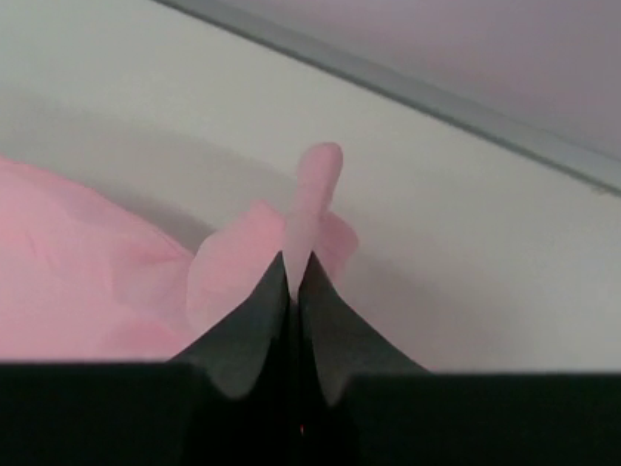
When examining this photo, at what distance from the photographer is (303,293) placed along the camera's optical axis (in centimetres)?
11.2

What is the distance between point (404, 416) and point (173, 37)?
24.03 inches

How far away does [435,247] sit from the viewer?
442 millimetres

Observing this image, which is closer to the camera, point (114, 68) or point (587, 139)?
point (587, 139)

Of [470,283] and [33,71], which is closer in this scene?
[470,283]

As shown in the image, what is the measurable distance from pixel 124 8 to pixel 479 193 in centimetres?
43.4

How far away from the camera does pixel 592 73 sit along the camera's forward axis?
38.2cm

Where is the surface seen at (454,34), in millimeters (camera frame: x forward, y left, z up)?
(426, -108, 149)

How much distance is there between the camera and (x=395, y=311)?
1.413ft

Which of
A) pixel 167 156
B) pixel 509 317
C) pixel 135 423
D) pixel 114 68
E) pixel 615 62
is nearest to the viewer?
pixel 135 423

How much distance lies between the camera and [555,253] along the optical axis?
1.382 ft

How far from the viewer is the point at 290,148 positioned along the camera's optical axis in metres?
0.504

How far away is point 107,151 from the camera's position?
1.799ft

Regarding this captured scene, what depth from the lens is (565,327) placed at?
40.1cm

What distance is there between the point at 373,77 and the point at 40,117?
0.344m

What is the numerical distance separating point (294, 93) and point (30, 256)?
26.4 centimetres

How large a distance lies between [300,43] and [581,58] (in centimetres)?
26.6

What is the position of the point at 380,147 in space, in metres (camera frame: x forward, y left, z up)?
(0.486, -0.059, 0.073)

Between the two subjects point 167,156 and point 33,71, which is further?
point 33,71

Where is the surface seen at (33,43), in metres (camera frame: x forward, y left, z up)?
(0.628, 0.313, 0.213)

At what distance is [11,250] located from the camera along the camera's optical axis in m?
0.403

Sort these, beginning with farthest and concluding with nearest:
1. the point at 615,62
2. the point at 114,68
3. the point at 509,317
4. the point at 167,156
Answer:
the point at 114,68 → the point at 167,156 → the point at 509,317 → the point at 615,62

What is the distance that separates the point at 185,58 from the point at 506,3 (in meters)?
0.325
